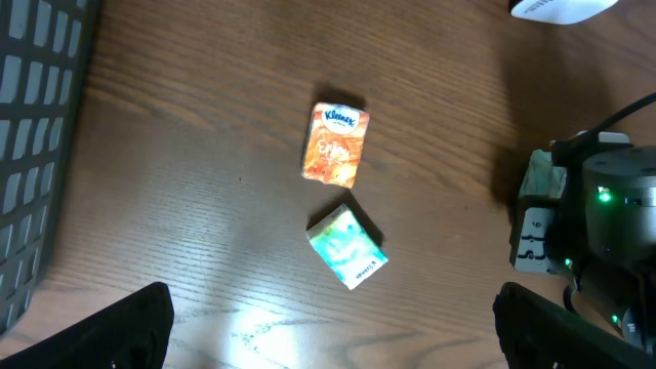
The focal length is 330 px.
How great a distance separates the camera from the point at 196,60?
0.31m

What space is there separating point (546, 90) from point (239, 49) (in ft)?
1.13

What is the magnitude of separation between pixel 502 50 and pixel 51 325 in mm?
544

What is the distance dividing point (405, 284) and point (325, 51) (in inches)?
10.73

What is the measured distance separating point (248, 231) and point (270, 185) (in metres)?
0.05

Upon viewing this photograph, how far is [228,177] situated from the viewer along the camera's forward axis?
330mm

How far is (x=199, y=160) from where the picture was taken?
322 mm

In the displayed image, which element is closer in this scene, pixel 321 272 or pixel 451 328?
pixel 321 272

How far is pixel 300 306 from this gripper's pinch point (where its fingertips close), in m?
0.29

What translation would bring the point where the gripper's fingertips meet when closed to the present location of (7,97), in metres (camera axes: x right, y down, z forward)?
(-0.178, -0.082, 0.087)

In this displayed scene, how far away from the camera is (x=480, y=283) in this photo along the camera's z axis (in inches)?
16.19

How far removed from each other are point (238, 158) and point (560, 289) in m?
0.44

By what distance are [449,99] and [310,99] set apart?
152 mm

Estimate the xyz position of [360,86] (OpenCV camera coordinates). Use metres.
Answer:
(0.030, -0.101, 0.340)

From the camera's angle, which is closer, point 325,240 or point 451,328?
point 325,240

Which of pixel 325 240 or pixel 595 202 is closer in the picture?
pixel 595 202

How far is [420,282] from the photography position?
394 mm

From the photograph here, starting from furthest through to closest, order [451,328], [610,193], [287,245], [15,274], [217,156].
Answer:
[451,328] → [287,245] → [217,156] → [15,274] → [610,193]

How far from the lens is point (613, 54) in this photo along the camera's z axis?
1.283 ft

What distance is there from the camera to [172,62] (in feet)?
0.99

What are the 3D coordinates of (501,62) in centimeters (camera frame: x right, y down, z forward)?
(18.8, -13.6, 36.5)

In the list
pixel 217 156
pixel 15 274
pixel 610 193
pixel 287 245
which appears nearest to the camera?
pixel 610 193

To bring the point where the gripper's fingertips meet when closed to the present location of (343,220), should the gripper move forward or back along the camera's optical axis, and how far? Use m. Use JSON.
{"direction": "forward", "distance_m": 0.234}

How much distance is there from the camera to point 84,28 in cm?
25.3

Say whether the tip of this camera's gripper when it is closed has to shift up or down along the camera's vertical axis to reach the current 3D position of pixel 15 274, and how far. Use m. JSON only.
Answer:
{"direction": "down", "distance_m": 0.031}

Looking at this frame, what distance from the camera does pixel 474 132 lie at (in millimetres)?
373

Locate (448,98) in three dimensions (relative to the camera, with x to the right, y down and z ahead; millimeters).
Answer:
(127, -94, 360)
